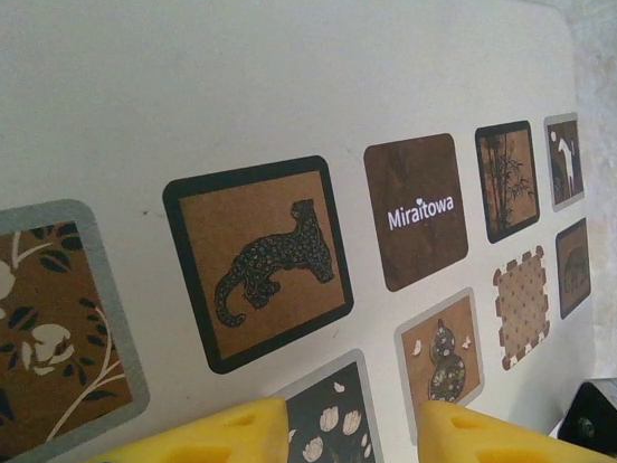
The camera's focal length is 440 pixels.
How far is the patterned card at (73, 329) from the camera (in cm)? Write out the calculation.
True size: about 4.0 cm
Edge pixels: (73, 201), (73, 445)
Size in the image = 445 - 201 = 244 px
Depth = focal length * true size / size in the image = 440 * 4.0 / 244 = 7.2 cm
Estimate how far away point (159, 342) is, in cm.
7.9
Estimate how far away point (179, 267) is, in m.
0.08
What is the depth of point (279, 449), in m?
0.09
